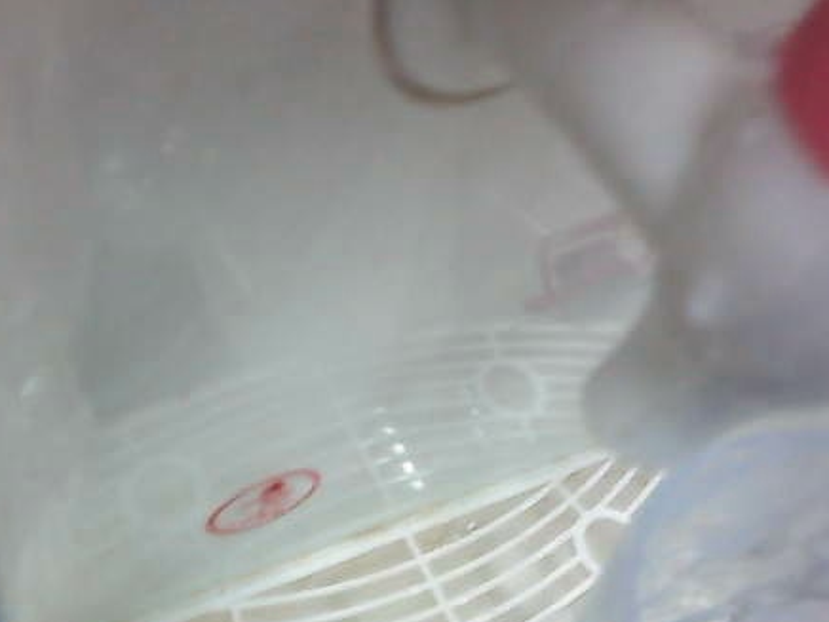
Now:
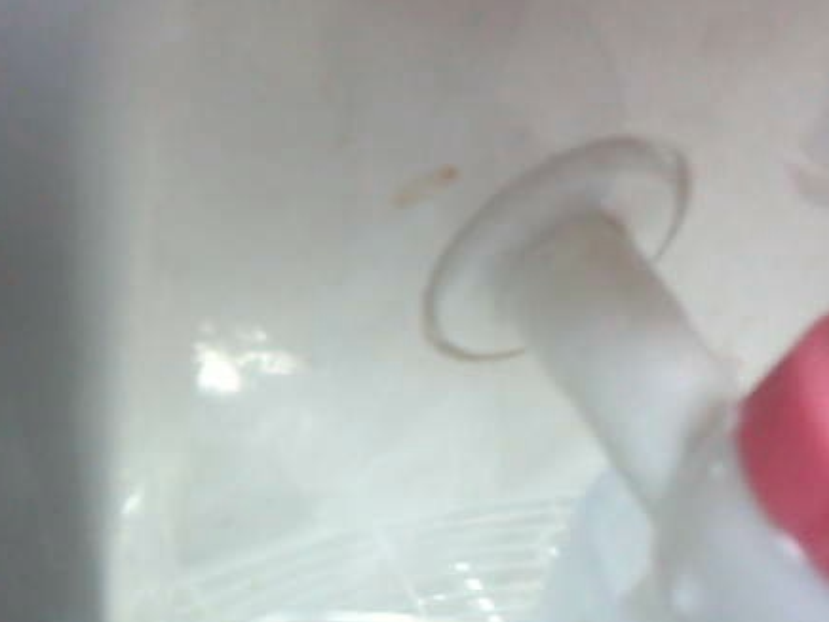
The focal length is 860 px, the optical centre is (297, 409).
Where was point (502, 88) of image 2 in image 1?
out of view
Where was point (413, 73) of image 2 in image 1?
out of view
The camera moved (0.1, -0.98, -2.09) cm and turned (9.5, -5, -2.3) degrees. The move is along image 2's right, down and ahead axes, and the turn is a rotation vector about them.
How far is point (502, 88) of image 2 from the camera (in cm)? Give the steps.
In image 1: out of view, so can't triangulate
Estimated depth ≈ 8.3 cm
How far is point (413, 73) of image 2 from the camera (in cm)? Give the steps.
In image 1: out of view, so can't triangulate
Estimated depth ≈ 7.8 cm
